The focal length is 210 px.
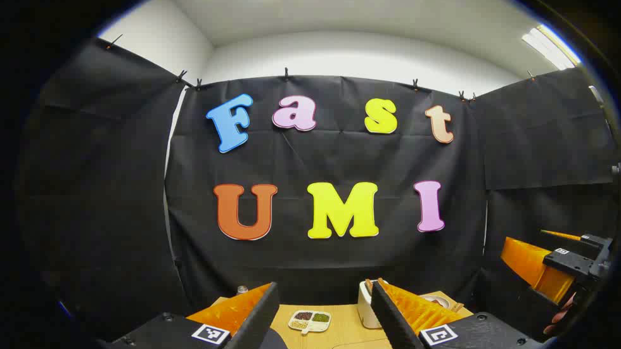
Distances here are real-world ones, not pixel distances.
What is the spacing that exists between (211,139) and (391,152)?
90.8 centimetres

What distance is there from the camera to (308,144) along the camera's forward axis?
0.941 meters

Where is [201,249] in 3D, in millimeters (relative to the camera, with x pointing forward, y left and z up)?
(813, 537, -386)

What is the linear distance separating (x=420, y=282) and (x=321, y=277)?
48.7cm

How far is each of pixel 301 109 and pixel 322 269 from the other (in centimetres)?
87.3

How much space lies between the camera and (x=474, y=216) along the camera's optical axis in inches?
28.29

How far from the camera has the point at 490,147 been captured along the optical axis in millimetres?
739

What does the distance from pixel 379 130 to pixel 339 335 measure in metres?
1.014

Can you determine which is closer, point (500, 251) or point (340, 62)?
point (500, 251)

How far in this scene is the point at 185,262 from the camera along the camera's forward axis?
2.641 ft

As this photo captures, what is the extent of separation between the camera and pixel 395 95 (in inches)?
38.81

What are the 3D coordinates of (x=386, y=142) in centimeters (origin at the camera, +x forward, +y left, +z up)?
(92.8, -36.7, 18.7)

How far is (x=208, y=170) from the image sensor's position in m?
0.914

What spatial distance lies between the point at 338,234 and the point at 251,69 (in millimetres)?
1185

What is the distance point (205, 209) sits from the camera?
34.26 inches

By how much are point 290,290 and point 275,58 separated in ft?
4.890

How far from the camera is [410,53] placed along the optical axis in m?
1.064

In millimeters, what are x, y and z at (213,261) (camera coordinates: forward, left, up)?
(814, 483, -459)

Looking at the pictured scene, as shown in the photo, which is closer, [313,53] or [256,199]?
[256,199]

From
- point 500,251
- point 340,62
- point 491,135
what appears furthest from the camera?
point 340,62

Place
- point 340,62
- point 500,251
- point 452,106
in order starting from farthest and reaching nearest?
1. point 340,62
2. point 452,106
3. point 500,251

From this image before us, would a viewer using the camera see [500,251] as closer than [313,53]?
Yes

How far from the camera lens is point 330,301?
0.765 metres
